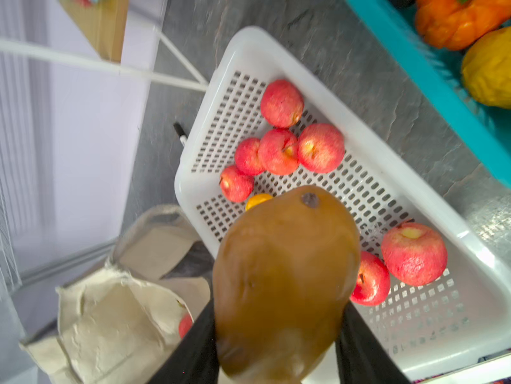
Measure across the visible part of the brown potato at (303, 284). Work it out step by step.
Actual size ≈ 5.3 cm
Edge pixels: (213, 284), (355, 284)
Size in the image = 355 - 213 = 142 px
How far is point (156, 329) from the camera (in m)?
0.452
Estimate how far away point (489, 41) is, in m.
0.171
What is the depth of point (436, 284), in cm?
22.7
